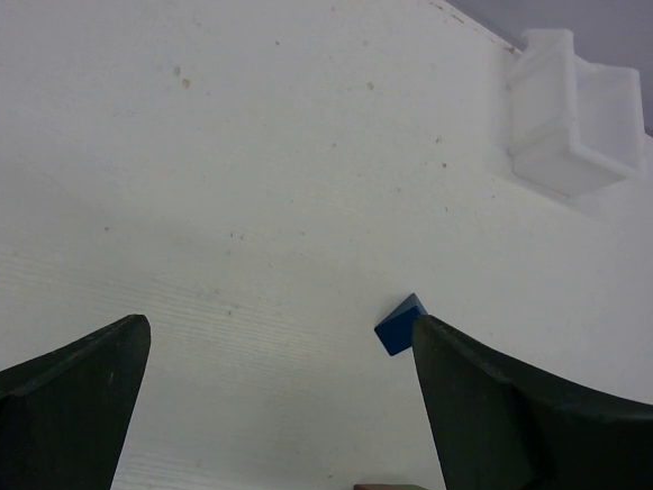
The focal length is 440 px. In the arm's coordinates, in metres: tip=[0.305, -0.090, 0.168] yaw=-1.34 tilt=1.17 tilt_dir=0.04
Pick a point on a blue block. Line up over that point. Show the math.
Blue block: at (395, 330)
Where the gripper would land: (182, 373)
Offset right in the picture ≈ 0.169 m
Offset up in the picture ≈ 0.039 m
Picture right, in the arm's axes = (cos(yaw), sin(yaw)) = (cos(-1.34), sin(-1.34)) = (0.229, -0.973)
Picture up, in the arm's axes = (-sin(yaw), cos(yaw)) = (0.973, 0.229)
Move = offset right · picture right + offset up · picture up = 0.169 · (0.229, -0.973) + 0.039 · (0.973, 0.229) = (0.077, -0.156) m
Target = tip + move = (0.305, -0.090) + (0.077, -0.156) = (0.382, -0.246) m
Length of the move = √(0.077² + (-0.156)²) = 0.174 m
Lined up before the move (within 0.02 m)? 0.174 ≥ 0.02, so no
